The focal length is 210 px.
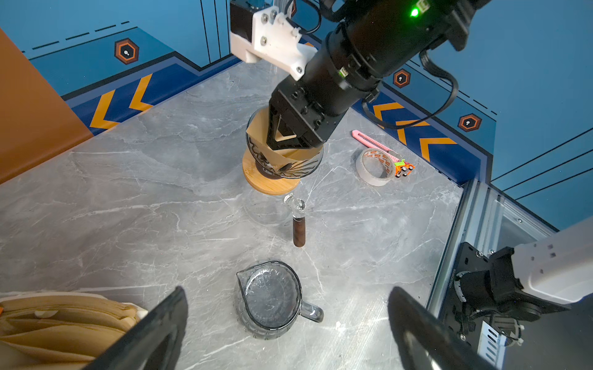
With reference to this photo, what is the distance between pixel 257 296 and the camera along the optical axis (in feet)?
1.110

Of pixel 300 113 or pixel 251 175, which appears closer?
pixel 300 113

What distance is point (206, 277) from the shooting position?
35.2 cm

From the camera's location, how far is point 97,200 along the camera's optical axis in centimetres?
37.6

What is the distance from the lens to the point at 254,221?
1.353 feet

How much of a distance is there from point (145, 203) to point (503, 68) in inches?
30.06

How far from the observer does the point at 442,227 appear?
0.488 meters

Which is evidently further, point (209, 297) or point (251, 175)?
point (209, 297)

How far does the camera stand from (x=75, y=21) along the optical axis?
1.099 ft

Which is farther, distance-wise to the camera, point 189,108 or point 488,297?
point 189,108

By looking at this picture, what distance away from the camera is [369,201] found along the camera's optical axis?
1.587 feet

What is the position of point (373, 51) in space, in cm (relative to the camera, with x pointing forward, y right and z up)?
(15.2, 6.2, 8.9)

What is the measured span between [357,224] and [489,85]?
0.412m

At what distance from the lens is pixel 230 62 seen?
63.4 centimetres

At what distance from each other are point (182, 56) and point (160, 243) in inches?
16.33

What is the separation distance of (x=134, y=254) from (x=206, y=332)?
0.170 metres

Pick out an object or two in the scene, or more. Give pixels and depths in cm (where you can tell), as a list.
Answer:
- tape roll (375, 166): 53.4 cm
- brown paper coffee filter (260, 129): 25.9 cm
- glass pitcher (271, 298)

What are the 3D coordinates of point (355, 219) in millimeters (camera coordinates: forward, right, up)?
(454, 144, -80)
